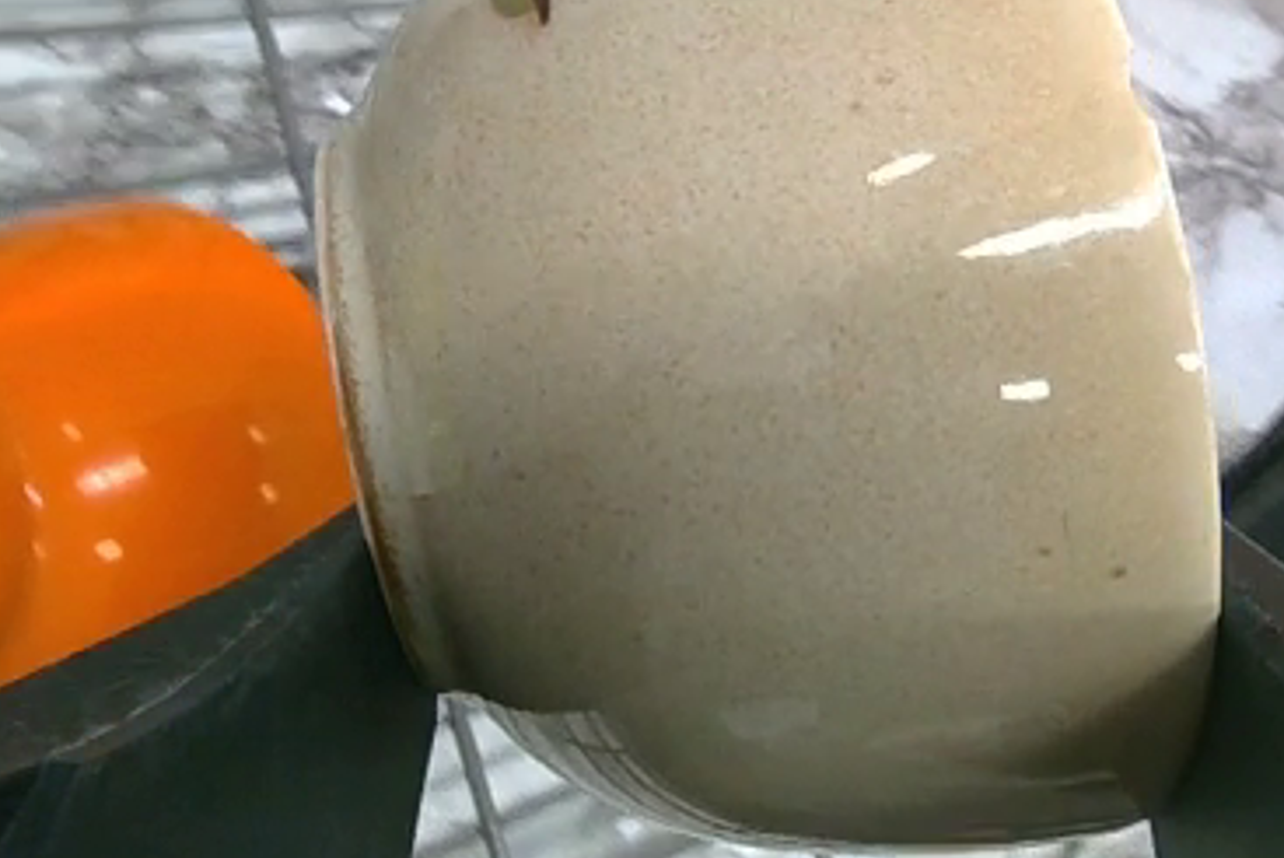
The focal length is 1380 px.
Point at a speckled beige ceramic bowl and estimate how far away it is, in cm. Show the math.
Position in the image: (757, 278)
Edge pixels: (348, 405), (1185, 258)
Span in pixels = √((1185 − 348)² + (405 − 258)²) = 850 px
Real span ≈ 6.6 cm
Depth = focal length × real span / span in pixels = 1380 × 6.6 / 850 = 10.7 cm
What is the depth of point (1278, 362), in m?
0.61
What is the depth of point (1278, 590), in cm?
10.7
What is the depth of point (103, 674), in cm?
9.1
